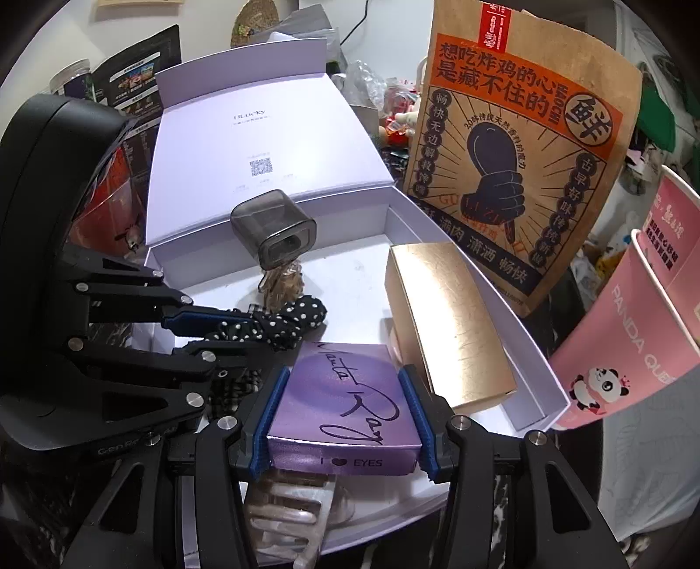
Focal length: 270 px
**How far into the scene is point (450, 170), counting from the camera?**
Around 0.185 metres.

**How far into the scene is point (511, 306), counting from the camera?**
Around 0.203 metres.

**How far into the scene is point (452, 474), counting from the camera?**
Around 0.061 metres.

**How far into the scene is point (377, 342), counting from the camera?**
Around 0.189 metres.

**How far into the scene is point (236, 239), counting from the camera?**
Around 0.209 metres.

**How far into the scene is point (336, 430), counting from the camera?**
Around 0.079 metres.

